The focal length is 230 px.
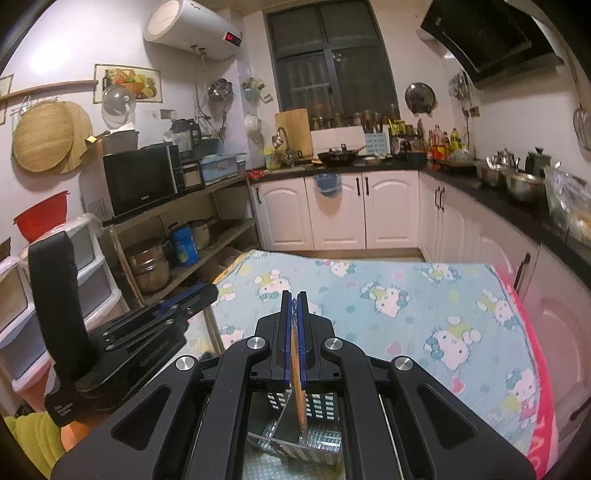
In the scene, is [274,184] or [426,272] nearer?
[426,272]

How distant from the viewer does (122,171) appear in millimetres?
696

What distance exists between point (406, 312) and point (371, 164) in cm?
128.2

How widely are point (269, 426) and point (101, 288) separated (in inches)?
33.14

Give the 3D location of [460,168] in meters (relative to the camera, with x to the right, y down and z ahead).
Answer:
(0.820, -0.365, 0.847)

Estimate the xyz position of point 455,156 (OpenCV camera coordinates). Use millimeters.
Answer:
(1196, -638, 1268)

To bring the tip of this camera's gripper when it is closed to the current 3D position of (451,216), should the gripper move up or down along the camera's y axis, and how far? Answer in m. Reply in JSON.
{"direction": "up", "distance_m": 0.157}

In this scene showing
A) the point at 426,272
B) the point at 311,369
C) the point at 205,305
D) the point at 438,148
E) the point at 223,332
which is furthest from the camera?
the point at 438,148

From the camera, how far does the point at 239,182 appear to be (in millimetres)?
1692

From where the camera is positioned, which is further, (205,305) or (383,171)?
(383,171)

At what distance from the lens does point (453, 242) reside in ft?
2.825

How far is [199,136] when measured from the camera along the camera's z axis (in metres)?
1.150

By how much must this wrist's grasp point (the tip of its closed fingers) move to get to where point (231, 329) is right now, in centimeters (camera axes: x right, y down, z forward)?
(-12.9, 14.4, 30.6)

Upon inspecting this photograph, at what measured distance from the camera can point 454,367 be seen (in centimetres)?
24.6

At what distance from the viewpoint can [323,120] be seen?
1.913 metres

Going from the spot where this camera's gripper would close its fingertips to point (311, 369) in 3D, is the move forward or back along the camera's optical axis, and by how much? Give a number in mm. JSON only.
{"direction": "back", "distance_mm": 62}

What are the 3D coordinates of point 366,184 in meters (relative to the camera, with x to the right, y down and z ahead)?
(0.506, -0.399, 1.477)

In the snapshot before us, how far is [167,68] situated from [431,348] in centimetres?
207.5

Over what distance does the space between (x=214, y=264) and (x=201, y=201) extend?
2.033ft

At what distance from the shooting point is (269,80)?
1818mm

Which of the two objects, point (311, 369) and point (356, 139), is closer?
point (311, 369)

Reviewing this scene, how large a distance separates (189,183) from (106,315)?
800 mm

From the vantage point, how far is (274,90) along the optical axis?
1852 millimetres

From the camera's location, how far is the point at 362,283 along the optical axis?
51.5 centimetres

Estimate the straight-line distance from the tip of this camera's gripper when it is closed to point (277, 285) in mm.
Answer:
446

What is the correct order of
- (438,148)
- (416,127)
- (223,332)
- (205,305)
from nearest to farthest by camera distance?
(205,305) < (223,332) < (438,148) < (416,127)

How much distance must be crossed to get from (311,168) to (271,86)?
1.076 meters
